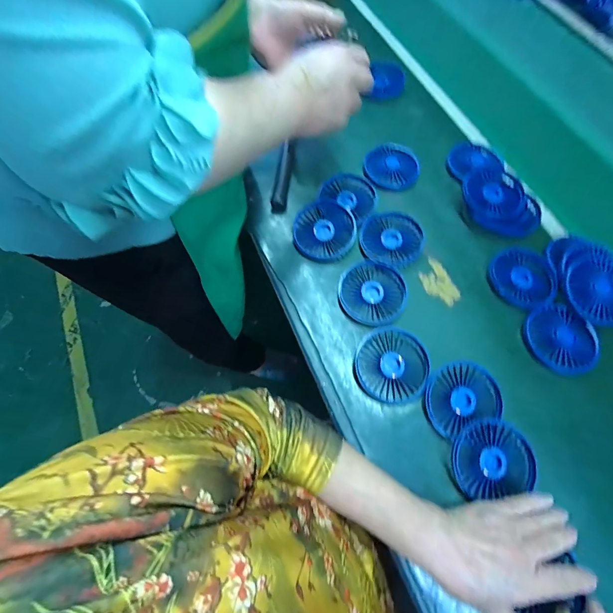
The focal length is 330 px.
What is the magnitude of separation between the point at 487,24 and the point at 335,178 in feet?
1.96

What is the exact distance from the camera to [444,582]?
26.4 centimetres

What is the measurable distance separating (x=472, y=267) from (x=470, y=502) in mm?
284

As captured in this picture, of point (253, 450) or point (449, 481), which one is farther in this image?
point (449, 481)

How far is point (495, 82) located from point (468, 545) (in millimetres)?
839

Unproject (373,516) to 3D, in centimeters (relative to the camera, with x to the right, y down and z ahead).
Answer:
(6.0, 18.7, 29.0)

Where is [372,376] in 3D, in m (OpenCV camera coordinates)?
(0.079, 0.084, 0.393)

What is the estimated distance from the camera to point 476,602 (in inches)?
10.27

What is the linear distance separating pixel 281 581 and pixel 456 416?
0.26 metres

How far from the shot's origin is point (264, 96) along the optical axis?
0.967 ft

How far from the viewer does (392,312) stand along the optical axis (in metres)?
0.42

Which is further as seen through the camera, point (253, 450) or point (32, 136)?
point (253, 450)

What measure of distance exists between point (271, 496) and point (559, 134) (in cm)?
81.8

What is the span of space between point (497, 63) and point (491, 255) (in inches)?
21.06

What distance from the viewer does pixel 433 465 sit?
0.36m

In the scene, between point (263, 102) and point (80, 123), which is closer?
point (80, 123)

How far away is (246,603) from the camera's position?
0.17m

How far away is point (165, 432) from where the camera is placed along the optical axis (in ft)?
0.75

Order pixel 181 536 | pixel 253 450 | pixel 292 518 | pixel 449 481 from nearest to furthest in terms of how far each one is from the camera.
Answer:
pixel 181 536 < pixel 292 518 < pixel 253 450 < pixel 449 481

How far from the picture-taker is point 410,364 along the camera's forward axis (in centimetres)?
39.3

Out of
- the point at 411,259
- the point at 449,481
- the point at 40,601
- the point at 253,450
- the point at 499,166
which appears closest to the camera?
the point at 40,601

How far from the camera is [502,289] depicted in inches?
17.02

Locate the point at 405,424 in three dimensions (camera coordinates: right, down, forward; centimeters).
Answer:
(11.5, 13.7, 37.7)
